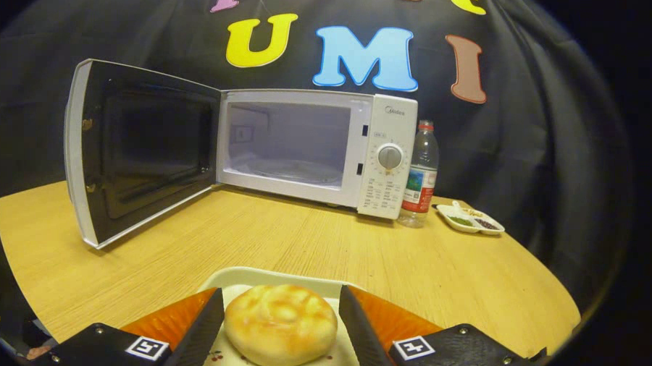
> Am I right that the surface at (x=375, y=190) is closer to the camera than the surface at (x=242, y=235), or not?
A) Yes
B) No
B
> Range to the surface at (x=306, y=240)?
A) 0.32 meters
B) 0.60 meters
A
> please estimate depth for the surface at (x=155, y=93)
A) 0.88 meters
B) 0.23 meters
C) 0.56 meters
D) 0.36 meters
B
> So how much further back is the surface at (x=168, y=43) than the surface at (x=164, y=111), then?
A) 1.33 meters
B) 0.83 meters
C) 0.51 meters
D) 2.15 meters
C
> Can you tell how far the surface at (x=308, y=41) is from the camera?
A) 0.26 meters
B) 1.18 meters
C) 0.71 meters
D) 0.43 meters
C
